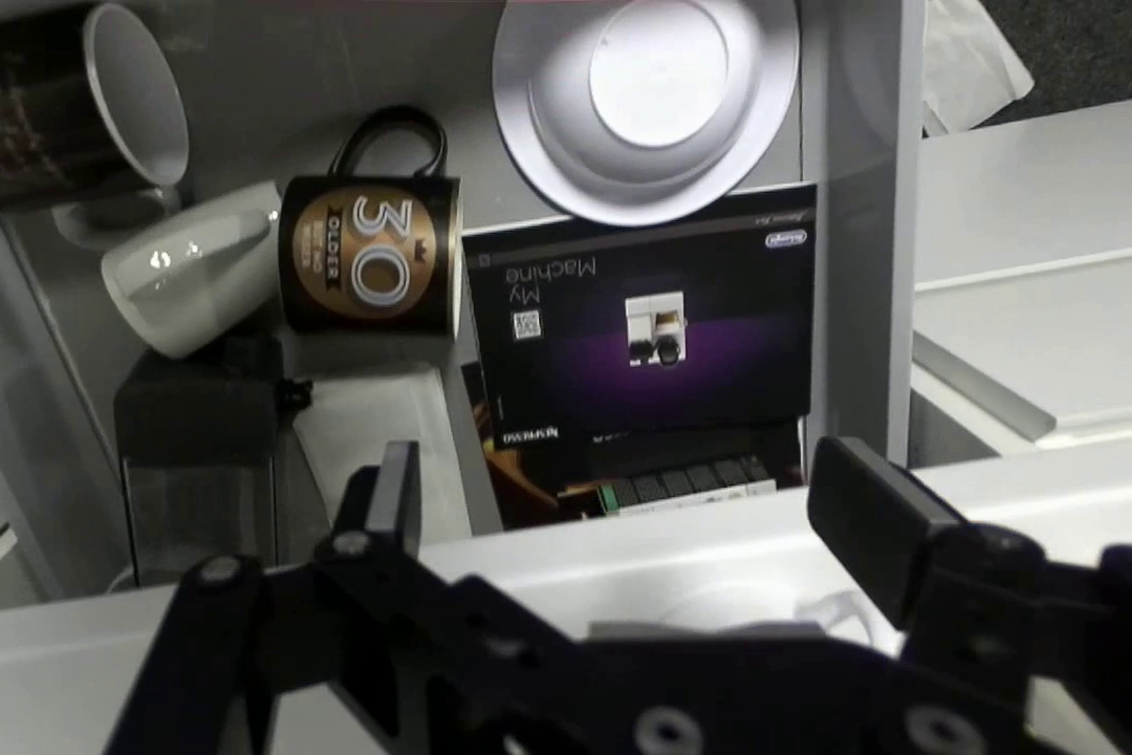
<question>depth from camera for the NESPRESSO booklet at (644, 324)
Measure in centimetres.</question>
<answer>45.4 centimetres</answer>
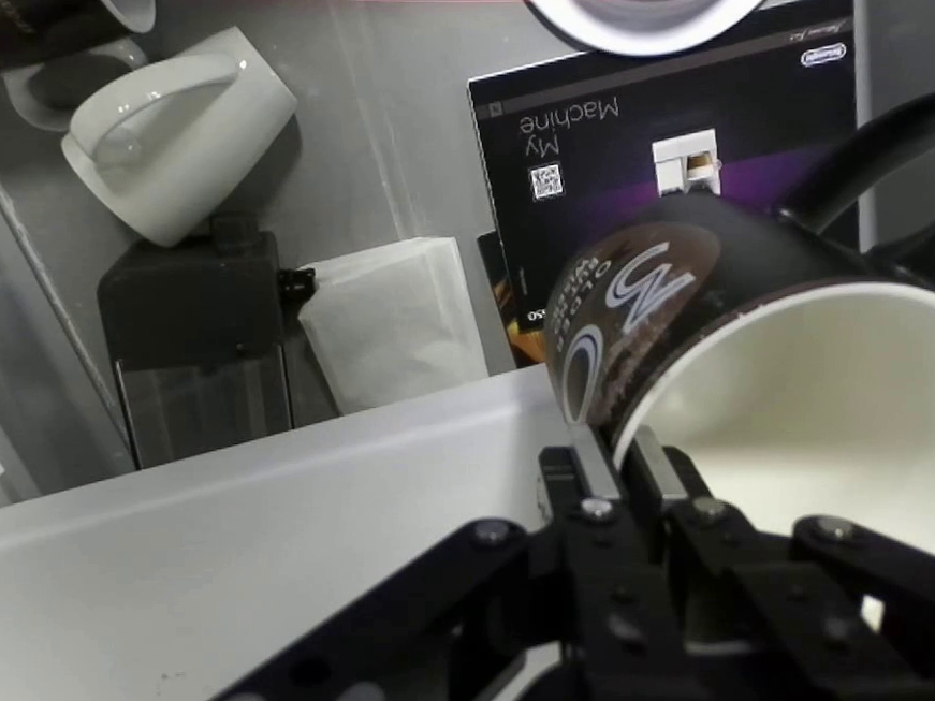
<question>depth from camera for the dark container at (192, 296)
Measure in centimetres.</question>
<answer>36.9 centimetres</answer>
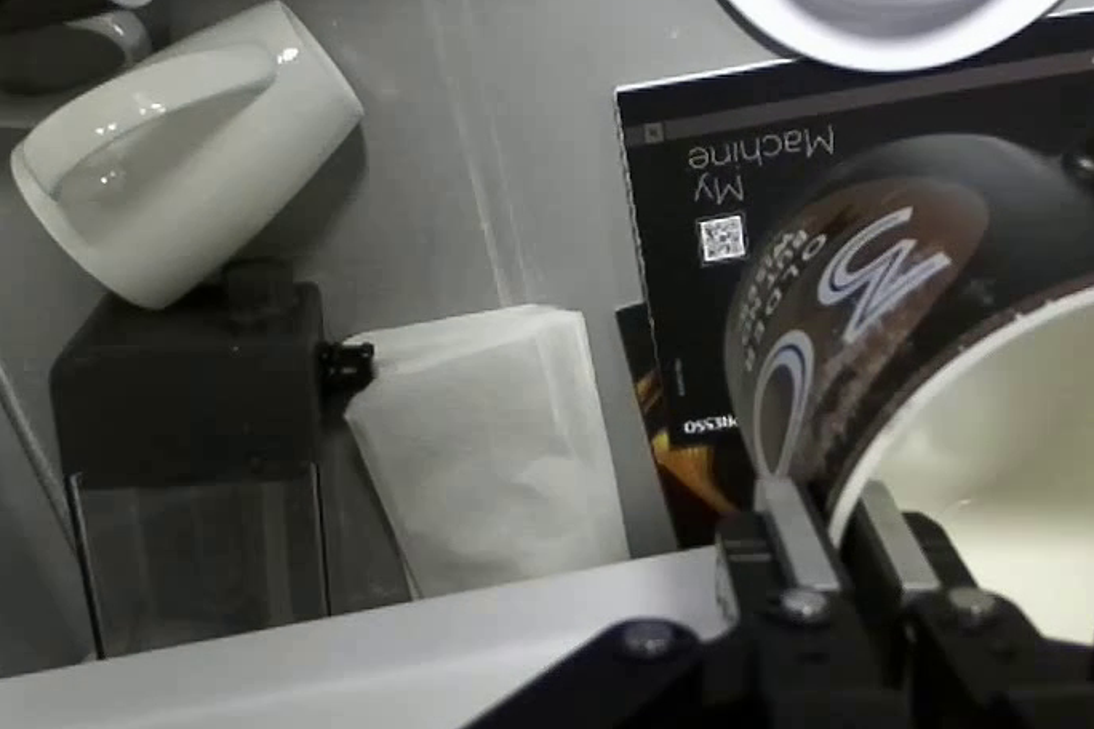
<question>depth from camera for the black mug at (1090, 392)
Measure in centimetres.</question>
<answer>20.9 centimetres</answer>
